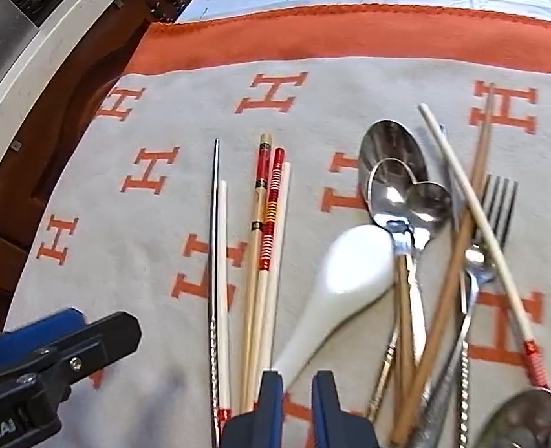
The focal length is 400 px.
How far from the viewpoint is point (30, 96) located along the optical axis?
13.32 inches

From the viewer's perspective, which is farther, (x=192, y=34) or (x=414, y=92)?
(x=192, y=34)

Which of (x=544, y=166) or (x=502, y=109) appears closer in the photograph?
(x=544, y=166)

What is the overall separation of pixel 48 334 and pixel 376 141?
200 millimetres

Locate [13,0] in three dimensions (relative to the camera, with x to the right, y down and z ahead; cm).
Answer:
(-44.7, -40.2, 49.0)

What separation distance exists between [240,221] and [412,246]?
10.5 centimetres

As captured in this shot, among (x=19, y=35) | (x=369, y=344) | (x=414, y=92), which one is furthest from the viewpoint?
(x=19, y=35)

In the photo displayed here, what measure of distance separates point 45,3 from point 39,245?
14.41 inches

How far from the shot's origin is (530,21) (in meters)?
0.24

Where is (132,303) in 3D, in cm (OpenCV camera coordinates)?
(-9.5, 5.0, 24.5)

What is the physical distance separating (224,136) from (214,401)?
183 mm

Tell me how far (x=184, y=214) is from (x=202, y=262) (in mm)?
41

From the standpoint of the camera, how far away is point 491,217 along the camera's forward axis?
0.618ft

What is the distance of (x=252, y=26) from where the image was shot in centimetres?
34.4

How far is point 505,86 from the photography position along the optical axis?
22.4cm

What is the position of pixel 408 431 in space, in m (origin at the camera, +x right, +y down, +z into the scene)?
(0.056, 0.087, 0.144)

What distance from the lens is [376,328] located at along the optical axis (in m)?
0.18

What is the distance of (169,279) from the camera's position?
0.24 metres

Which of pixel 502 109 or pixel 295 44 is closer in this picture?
pixel 502 109

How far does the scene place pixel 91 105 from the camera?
0.43 metres

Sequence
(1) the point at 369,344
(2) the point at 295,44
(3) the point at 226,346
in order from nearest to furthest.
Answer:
(1) the point at 369,344 < (3) the point at 226,346 < (2) the point at 295,44

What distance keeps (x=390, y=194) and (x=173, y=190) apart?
152 mm

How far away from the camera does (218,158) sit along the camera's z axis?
0.28 m
